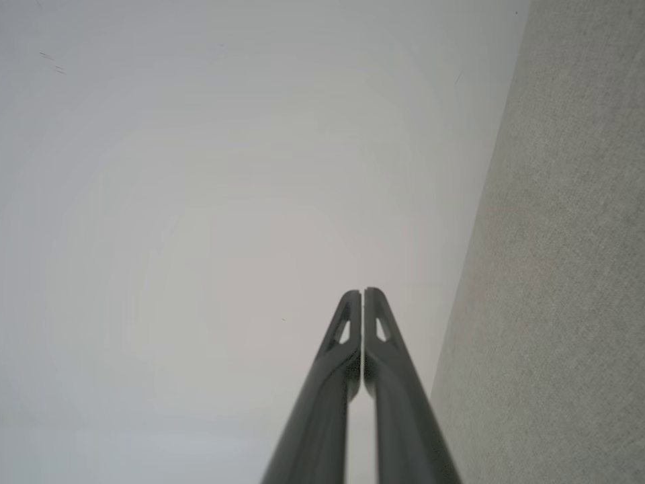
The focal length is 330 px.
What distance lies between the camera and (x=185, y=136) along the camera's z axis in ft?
1.827

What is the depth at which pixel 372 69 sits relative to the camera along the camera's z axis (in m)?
0.485

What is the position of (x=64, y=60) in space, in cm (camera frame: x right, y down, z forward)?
(-38.3, -27.0, 51.2)

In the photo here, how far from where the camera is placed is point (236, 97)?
525mm

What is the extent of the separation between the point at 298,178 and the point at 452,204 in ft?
0.911

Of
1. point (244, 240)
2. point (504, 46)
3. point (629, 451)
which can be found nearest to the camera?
point (629, 451)

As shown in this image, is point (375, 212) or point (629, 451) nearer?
point (629, 451)

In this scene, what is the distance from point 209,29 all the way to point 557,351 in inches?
22.23

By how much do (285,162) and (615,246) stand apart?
0.482m

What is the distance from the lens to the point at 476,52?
45.8cm

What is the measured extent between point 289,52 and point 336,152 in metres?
0.161

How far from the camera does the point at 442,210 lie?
0.587 meters

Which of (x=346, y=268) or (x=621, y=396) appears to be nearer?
(x=621, y=396)

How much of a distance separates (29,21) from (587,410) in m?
0.778

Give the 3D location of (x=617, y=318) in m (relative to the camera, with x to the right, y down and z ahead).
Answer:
(0.159, 0.041, 0.162)

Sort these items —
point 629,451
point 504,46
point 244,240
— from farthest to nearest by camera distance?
point 244,240 > point 504,46 > point 629,451

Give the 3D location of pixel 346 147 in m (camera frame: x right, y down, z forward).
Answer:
(0.039, -0.156, 0.547)

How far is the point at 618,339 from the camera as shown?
161 millimetres

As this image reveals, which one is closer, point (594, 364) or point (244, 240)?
point (594, 364)

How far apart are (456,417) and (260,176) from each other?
482 millimetres

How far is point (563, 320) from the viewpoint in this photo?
20.6 cm

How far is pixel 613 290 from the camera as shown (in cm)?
16.5

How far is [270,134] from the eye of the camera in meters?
0.550
